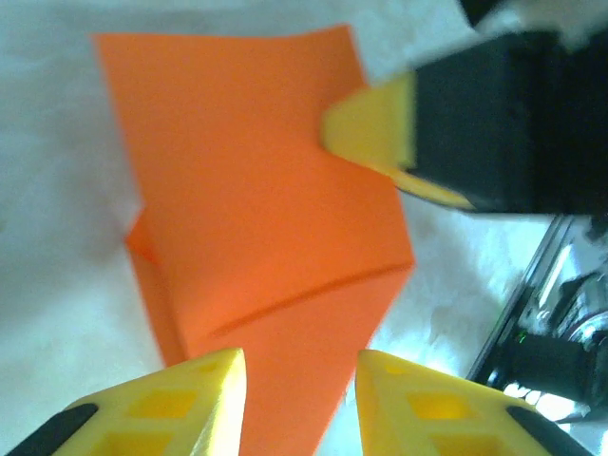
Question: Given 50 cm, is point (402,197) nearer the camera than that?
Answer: Yes.

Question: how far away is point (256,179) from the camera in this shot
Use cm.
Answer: 13.6 cm.

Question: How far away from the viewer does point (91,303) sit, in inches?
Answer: 5.1 in.

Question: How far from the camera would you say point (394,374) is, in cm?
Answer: 7.6 cm.

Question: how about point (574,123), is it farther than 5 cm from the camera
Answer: Yes.

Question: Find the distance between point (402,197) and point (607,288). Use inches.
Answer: 20.5 in.

